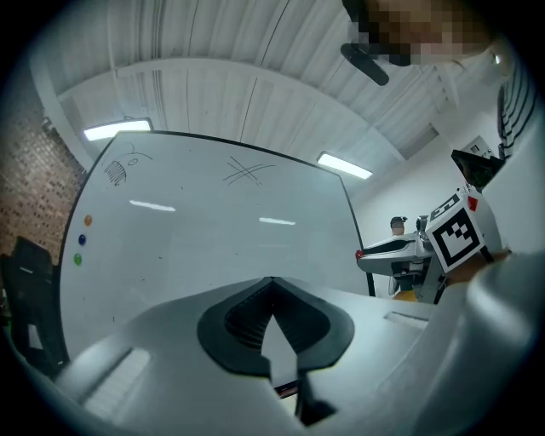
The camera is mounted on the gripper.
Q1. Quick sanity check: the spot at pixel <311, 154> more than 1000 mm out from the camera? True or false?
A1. True

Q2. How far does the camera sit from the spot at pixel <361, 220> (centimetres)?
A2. The spot at pixel <361, 220> sits about 286.8 cm away.

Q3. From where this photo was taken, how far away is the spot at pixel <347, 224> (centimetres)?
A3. Roughly 56.7 cm.

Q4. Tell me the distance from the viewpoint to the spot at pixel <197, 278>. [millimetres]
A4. 266 mm, roughly.

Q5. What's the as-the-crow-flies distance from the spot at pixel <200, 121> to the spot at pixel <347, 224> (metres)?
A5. roughly 1.962 m

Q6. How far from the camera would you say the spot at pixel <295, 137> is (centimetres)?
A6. The camera is 178.3 cm from the spot at pixel <295, 137>.

